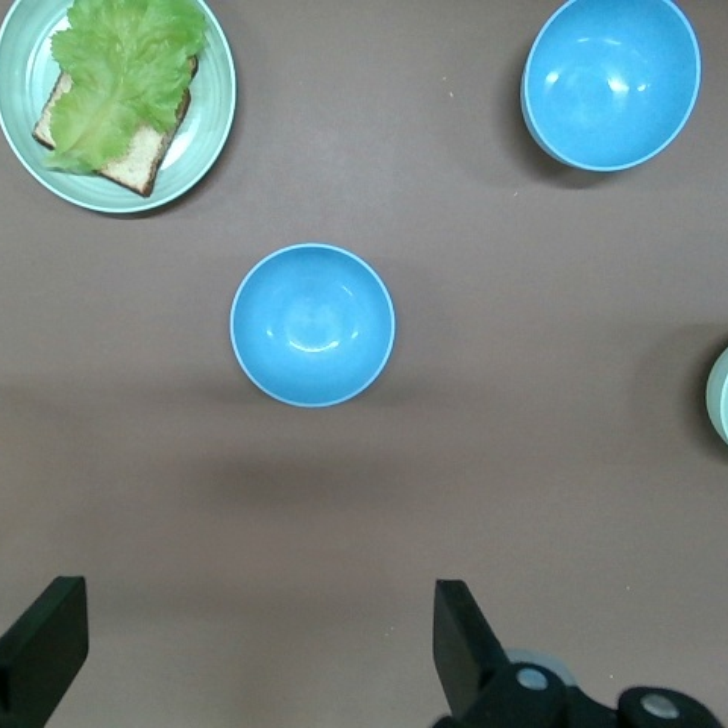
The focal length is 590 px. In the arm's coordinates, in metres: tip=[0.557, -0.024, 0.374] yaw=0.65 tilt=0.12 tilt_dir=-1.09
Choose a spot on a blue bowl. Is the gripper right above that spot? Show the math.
Blue bowl: pixel (311, 326)
Where the gripper would land: (297, 355)
Offset right in the picture ~ 0.013 m
Offset up in the picture ~ 0.025 m
Picture right, in the arm's axes = (cos(yaw), sin(yaw)) = (cos(0.65), sin(0.65)) = (0.796, 0.605)
Picture up, in the arm's axes = (-sin(yaw), cos(yaw)) = (-0.605, 0.796)
Move = offset right * picture right + offset up * picture up = 0.013 * (0.796, 0.605) + 0.025 * (-0.605, 0.796) = (-0.005, 0.028) m
Target = tip + move = (0.557, -0.024) + (-0.005, 0.028) = (0.552, 0.004) m
Distance to move = sqrt((-0.005)**2 + 0.028**2) = 0.028 m
Lined up (within 0.02 m)? 0.028 >= 0.02, so no
